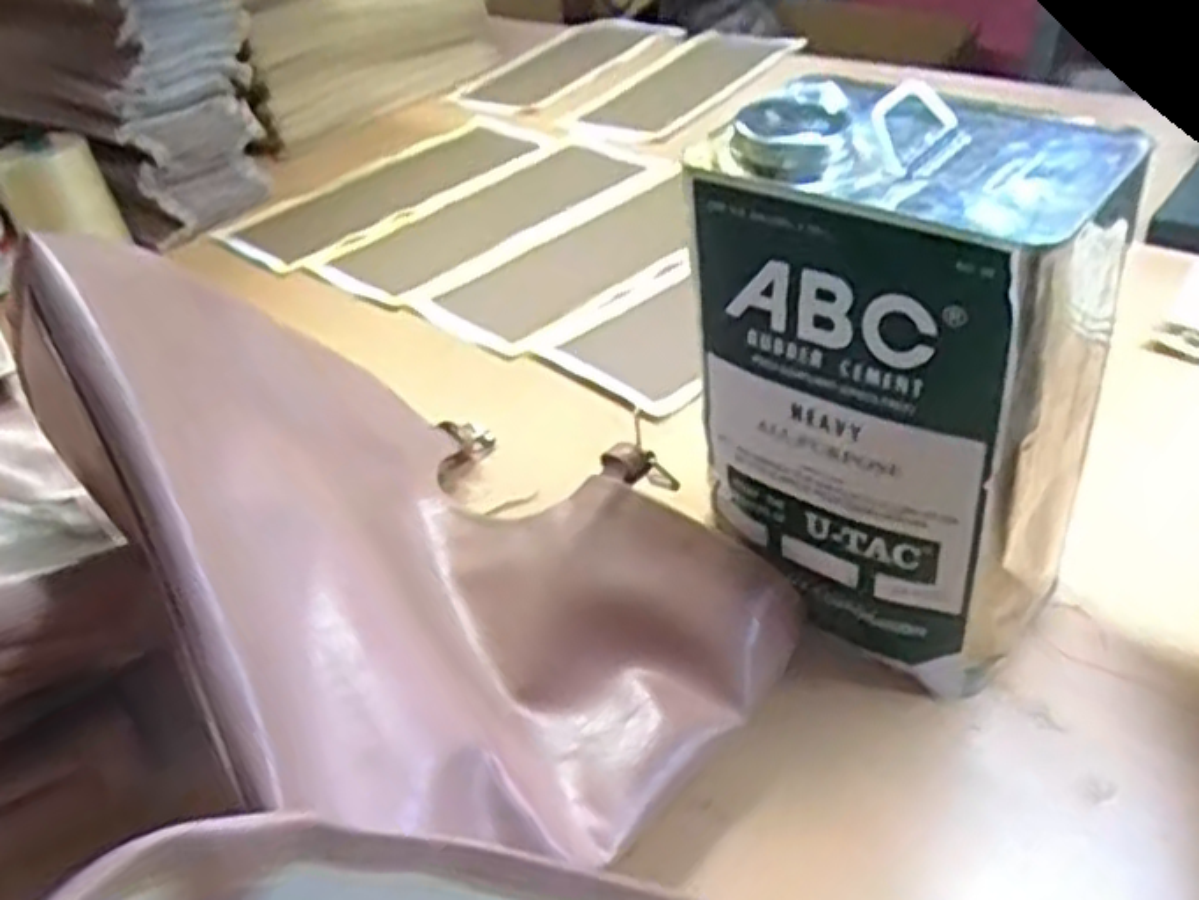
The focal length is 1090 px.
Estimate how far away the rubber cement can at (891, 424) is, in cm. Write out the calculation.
Opposite edges: (926, 82), (926, 685)
Actual size ≈ 27.0 cm
Apparent size = 685 - 82 = 603 px
Depth = focal length · actual size / apparent size = 1090 · 27.0 / 603 = 48.8 cm
